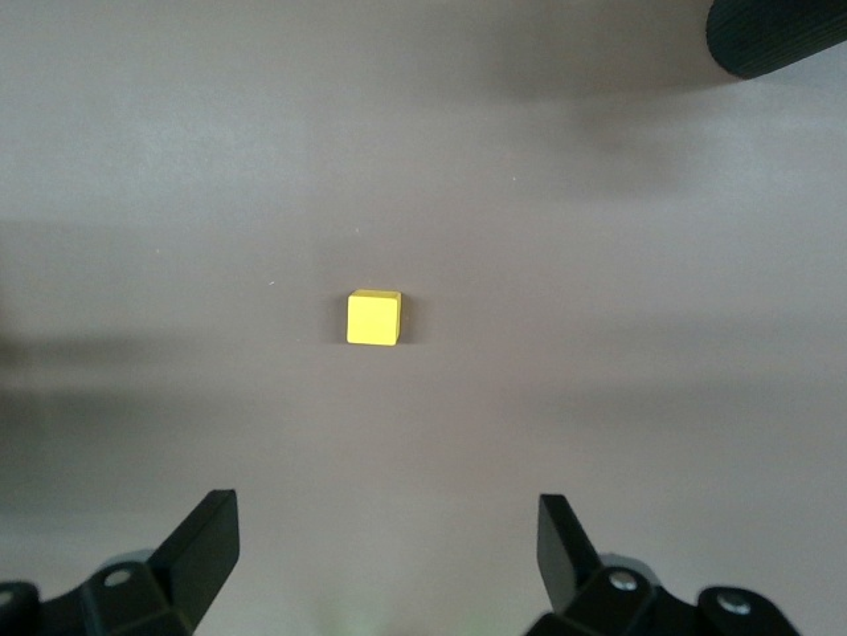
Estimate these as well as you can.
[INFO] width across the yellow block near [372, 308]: 5 centimeters.
